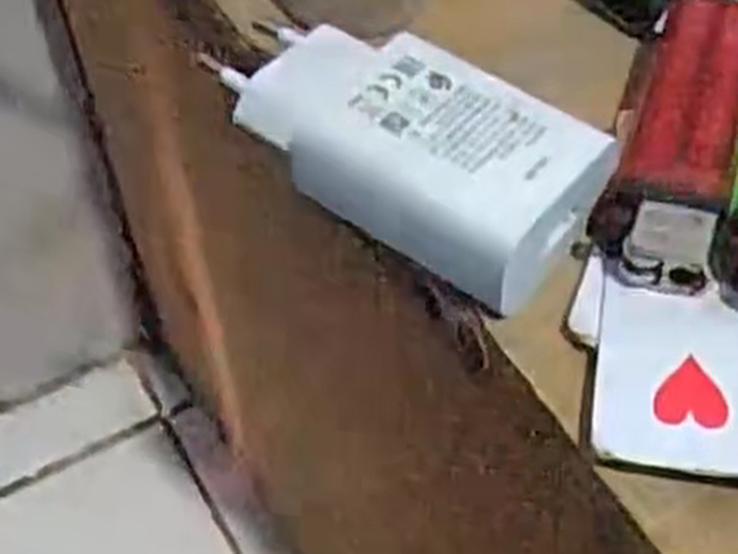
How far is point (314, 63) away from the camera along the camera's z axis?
23.5cm

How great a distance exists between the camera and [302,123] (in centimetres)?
22.5

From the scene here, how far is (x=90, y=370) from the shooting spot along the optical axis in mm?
632

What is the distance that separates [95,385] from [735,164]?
1.527 ft

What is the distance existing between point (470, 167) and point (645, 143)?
4.1 centimetres

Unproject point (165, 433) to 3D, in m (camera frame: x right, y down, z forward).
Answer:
(-0.106, 0.082, 0.601)

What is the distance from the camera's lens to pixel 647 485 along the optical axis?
0.20 meters

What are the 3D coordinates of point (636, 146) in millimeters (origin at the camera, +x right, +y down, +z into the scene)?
(54, -27, 228)

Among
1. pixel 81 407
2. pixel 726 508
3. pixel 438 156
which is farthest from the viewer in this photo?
pixel 81 407

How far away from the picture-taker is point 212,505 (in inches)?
22.55

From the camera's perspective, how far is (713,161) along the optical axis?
223 millimetres

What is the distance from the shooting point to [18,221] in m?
0.59

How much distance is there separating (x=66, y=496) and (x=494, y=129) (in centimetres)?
42.7

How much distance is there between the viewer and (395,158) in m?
0.22

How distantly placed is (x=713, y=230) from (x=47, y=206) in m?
0.45

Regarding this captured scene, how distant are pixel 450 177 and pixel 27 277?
1.449 feet

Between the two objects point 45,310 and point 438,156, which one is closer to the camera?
point 438,156

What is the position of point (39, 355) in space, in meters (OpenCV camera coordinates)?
(-0.180, 0.043, 0.632)

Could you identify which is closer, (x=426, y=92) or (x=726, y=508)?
(x=726, y=508)

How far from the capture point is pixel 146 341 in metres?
0.65

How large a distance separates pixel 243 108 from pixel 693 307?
0.10 meters

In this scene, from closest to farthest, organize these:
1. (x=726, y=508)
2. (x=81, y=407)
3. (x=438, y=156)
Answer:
(x=726, y=508), (x=438, y=156), (x=81, y=407)

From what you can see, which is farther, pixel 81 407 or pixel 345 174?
pixel 81 407
